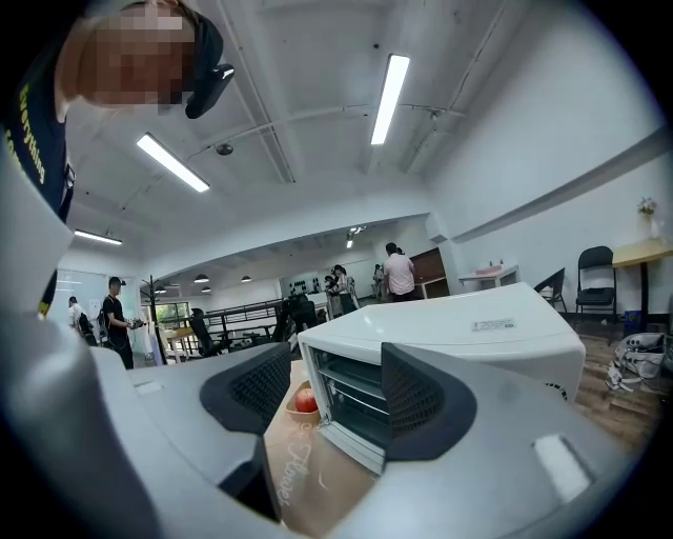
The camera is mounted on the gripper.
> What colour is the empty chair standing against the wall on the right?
The chair is black.
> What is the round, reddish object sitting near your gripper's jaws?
It looks like a red apple.
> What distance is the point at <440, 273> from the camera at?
11 ft
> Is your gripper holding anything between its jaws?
No, your gripper's jaws are open and not holding anything.
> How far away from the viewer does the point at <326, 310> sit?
11 ft
